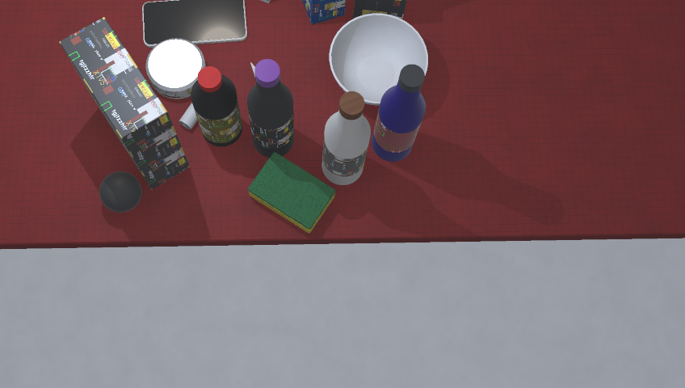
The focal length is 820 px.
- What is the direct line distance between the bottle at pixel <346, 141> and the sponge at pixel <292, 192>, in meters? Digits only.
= 0.152
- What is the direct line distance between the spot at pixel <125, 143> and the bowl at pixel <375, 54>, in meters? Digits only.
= 0.428
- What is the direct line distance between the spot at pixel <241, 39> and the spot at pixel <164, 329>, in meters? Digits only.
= 0.823
